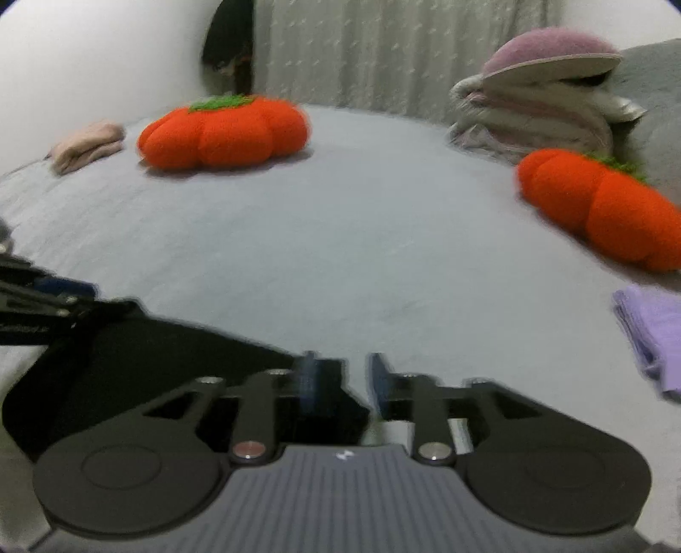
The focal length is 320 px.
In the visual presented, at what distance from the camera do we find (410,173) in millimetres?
551

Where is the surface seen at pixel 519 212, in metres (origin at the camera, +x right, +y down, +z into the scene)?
(0.288, -0.115, 0.452)

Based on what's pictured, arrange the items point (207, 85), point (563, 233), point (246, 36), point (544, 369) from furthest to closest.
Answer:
point (207, 85)
point (246, 36)
point (563, 233)
point (544, 369)

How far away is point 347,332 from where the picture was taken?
0.743ft

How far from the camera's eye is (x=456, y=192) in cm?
49.5

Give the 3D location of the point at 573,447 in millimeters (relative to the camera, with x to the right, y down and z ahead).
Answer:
(48, 34, 46)

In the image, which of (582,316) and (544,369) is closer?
(544,369)

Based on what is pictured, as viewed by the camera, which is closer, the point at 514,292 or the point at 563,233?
the point at 514,292

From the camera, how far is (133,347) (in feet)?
0.518

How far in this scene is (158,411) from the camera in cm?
6.5

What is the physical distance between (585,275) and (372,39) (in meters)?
2.249

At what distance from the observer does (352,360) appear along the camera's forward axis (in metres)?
0.206

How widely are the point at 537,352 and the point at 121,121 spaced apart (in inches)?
92.44

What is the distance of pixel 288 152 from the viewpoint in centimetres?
56.3

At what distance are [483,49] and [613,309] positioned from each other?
221.3 centimetres

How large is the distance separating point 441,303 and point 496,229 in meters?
0.202

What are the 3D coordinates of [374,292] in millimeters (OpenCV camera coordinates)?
(26, 9, 265)

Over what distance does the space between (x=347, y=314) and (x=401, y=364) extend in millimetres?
59

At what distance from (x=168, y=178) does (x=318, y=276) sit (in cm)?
38.3

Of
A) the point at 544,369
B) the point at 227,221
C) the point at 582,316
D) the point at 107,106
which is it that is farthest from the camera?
the point at 107,106

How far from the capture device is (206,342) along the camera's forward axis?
16.1cm

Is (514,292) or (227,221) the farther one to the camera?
(227,221)

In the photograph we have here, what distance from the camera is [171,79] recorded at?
176.5 centimetres
